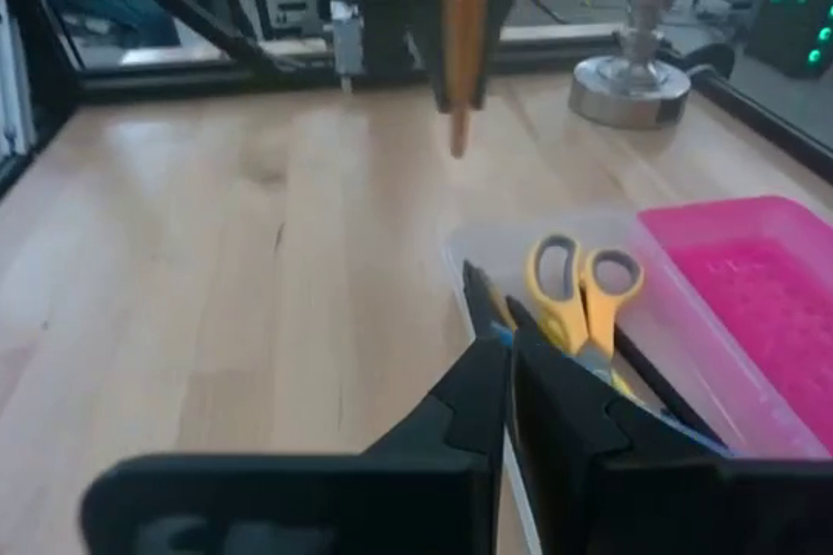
Prompt: is it lined up with the yellow-handled scissors within 4 centimetres or not
Write 1 for yes and 0 for no.
Response: 0

Prompt: Give the along-axis distance from the fingertip plane to the yellow-handled scissors. [cm]
Response: 16.6 centimetres

